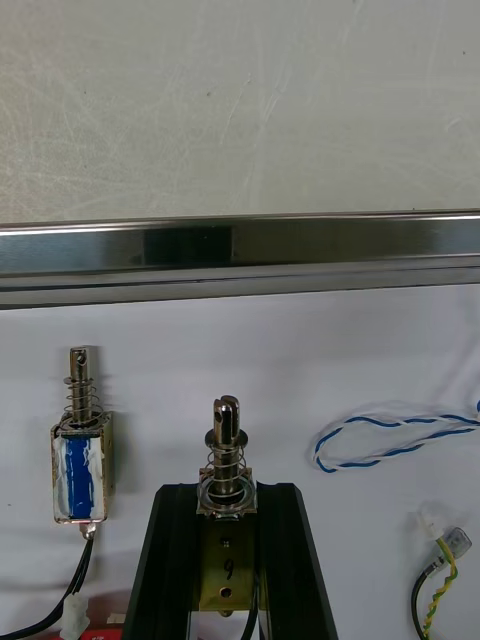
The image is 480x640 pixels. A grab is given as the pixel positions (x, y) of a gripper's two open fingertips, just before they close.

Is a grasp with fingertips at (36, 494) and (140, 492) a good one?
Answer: Yes

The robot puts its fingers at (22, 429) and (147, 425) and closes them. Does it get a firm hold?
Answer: Yes

